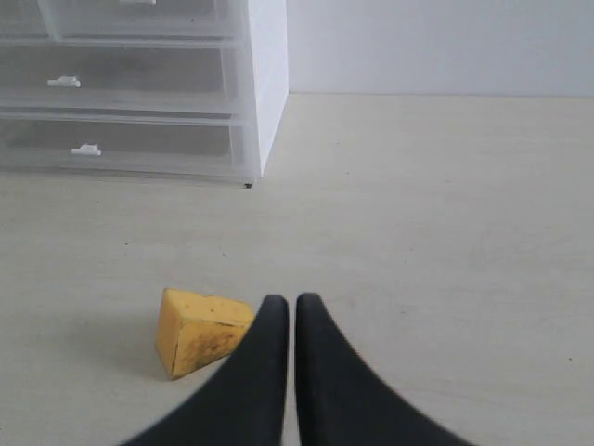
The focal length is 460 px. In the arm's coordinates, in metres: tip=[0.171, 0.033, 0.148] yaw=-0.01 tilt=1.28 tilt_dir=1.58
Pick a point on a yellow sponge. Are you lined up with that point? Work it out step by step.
Yellow sponge: at (200, 329)
Where the gripper would land if it went straight down: below the picture
Gap right in the picture: about -0.062 m
Gap up in the picture: about 0.103 m
Picture right, in the arm's axes = (cos(yaw), sin(yaw)) = (cos(-0.01), sin(-0.01)) = (1.000, -0.010)
Picture up, in the arm's axes = (-sin(yaw), cos(yaw)) = (0.010, 1.000)
Move = gap right * picture right + gap up * picture up = -0.062 * (1.000, -0.010) + 0.103 * (0.010, 1.000) = (-0.061, 0.104) m
Goal = tip + move = (0.171, 0.033) + (-0.061, 0.104) = (0.110, 0.137) m
Distance to move = sqrt((-0.061)^2 + 0.104^2) = 0.121 m
Lined up (within 0.02 m)? 0.121 >= 0.02, so no
